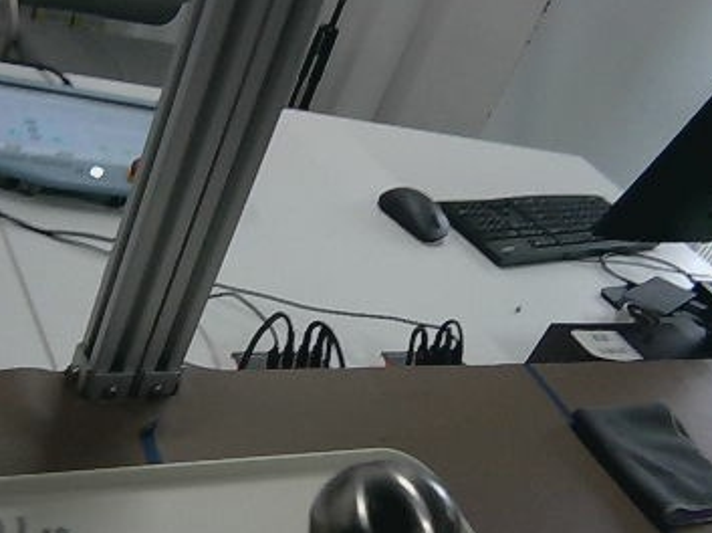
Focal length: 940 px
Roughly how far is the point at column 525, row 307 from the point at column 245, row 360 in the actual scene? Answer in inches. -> Just about 19.7 in.
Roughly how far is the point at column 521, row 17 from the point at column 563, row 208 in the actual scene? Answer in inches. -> Just about 40.9 in.
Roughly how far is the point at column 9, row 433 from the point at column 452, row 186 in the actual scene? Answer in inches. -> Just about 39.4 in.
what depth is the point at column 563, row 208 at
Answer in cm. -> Somewhere near 153.3 cm.
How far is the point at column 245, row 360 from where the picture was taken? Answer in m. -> The camera is 0.831 m from the point at column 245, row 360.
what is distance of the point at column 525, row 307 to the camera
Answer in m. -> Its depth is about 1.217 m.
